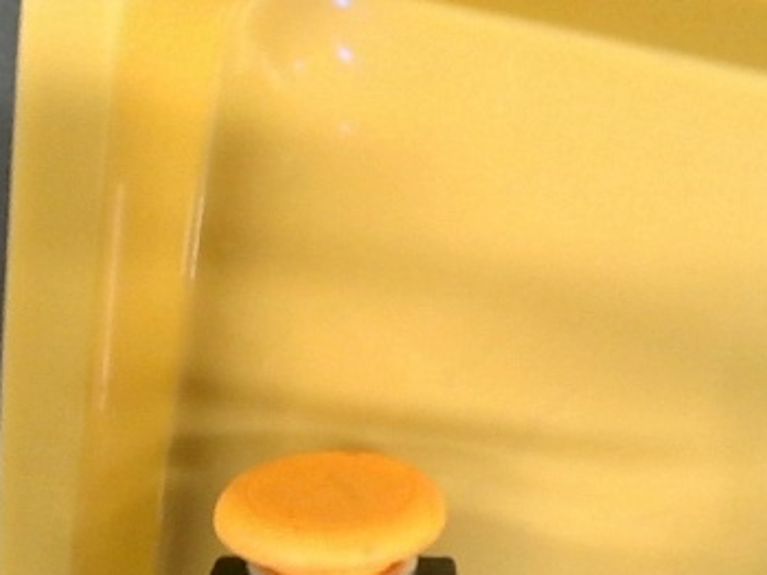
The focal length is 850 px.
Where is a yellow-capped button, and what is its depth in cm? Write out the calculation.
Position in the image: (329, 523)
Opposite edges: (213, 522), (443, 522)
Span in pixels = 443 - 213 = 230 px
Physical span: about 4.0 cm
Depth = focal length * physical span / span in pixels = 850 * 4.0 / 230 = 14.8 cm
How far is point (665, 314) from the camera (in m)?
0.17
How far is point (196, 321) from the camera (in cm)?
16.4
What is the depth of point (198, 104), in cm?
14.6
